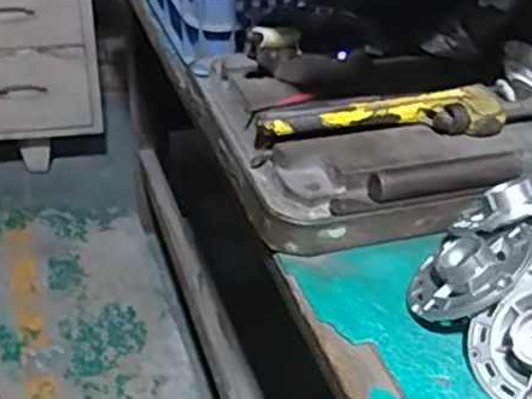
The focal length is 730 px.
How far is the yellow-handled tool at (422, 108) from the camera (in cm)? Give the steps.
Edges: (259, 116), (504, 110)
True size across the line of sight ~ 23.4 cm
Apparent size = sqrt((504 - 259)**2 + (116 - 110)**2) = 245 px
Depth = focal length * true size / apparent size = 730 * 23.4 / 245 = 69.7 cm
